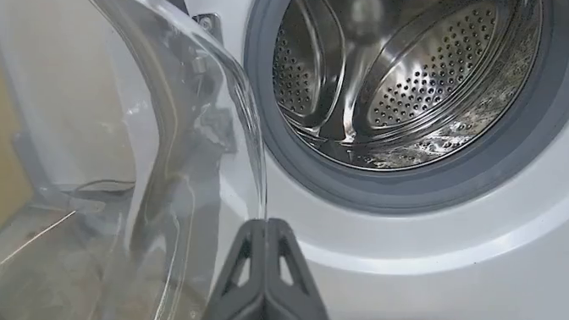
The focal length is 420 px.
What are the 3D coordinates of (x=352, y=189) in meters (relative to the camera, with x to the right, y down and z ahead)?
(0.079, 0.035, 0.491)

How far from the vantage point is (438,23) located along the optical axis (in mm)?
723

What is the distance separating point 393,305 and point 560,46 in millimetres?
351

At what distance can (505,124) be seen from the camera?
0.476m

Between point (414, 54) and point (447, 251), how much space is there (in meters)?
0.389

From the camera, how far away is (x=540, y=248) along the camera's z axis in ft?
1.601

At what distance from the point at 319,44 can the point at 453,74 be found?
0.239 metres

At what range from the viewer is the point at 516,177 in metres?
0.469

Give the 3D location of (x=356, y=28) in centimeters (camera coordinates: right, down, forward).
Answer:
(12.7, -23.2, 76.5)

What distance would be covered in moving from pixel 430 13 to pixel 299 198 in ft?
1.419

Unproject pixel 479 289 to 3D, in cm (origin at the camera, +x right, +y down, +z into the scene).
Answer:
(25.1, 16.7, 52.2)

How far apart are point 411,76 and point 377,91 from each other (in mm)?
67

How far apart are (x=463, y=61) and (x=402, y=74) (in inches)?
4.14

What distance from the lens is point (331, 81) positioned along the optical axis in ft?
2.650

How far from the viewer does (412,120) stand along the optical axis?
2.611ft

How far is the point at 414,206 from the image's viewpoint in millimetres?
492

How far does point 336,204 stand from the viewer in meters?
0.497

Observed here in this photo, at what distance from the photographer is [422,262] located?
1.701 feet
